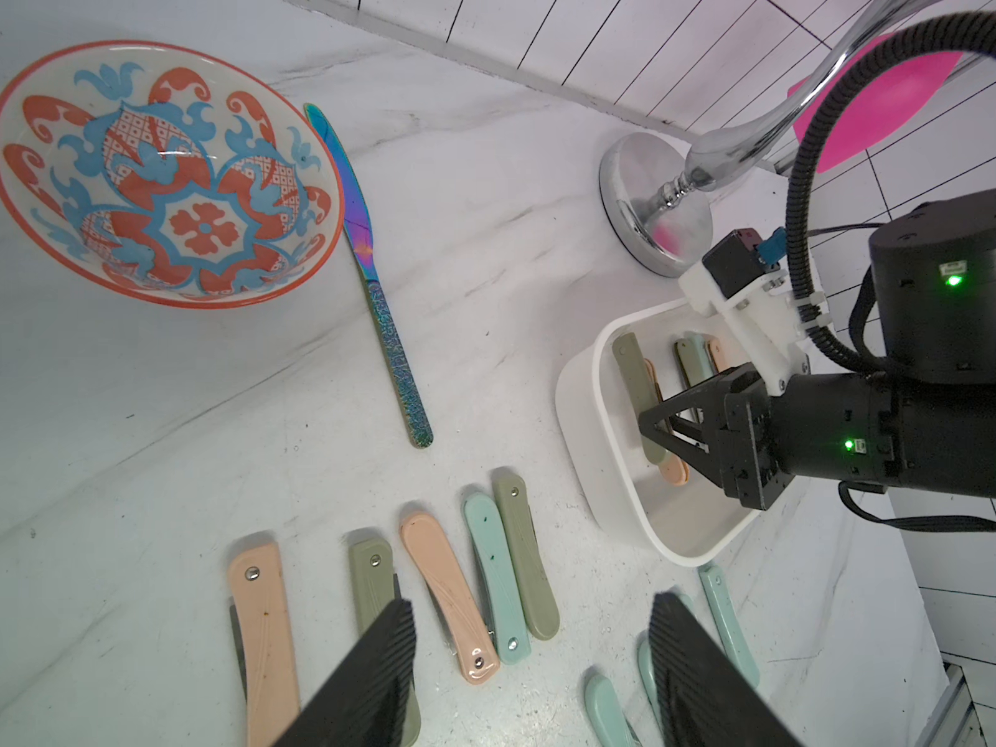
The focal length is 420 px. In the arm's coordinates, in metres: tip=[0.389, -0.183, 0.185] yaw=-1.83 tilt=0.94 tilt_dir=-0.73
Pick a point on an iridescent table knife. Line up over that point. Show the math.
Iridescent table knife: at (376, 291)
Spot straight below the gripper: (359, 565)
Offset right in the picture ≈ -0.008 m, after correcting for the viewing angle (in raw pixels, the point is right of the landing spot)
Offset up in the picture ≈ 0.153 m
Picture right, in the arm's axes = (cos(yaw), sin(yaw)) = (cos(-1.83), sin(-1.83)) = (-0.256, -0.967)
Picture up, in the arm's axes = (-sin(yaw), cos(yaw)) = (0.967, -0.256)
Move = offset right * picture right + offset up * picture up = -0.008 * (-0.256, -0.967) + 0.153 * (0.967, -0.256) = (0.150, -0.031) m
Goal = tip + move = (0.389, -0.183) + (0.150, -0.031) = (0.539, -0.214) m
Length of the move = sqrt(0.150^2 + (-0.031)^2) = 0.153 m
Lined up to begin with (within 0.02 m)? 0.153 >= 0.02, so no
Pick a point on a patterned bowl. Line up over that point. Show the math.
Patterned bowl: at (158, 175)
Spot straight below the gripper: (359, 565)
Offset right in the picture ≈ -0.123 m
Offset up in the picture ≈ 0.178 m
Picture right, in the arm's axes = (cos(yaw), sin(yaw)) = (cos(-1.83), sin(-1.83)) = (-0.256, -0.967)
Picture up, in the arm's axes = (-sin(yaw), cos(yaw)) = (0.967, -0.256)
Move = offset right * picture right + offset up * picture up = -0.123 * (-0.256, -0.967) + 0.178 * (0.967, -0.256) = (0.204, 0.073) m
Goal = tip + move = (0.389, -0.183) + (0.204, 0.073) = (0.593, -0.110) m
Length of the move = sqrt(0.204^2 + 0.073^2) = 0.217 m
Lined up to begin with (within 0.02 m)? 0.217 >= 0.02, so no
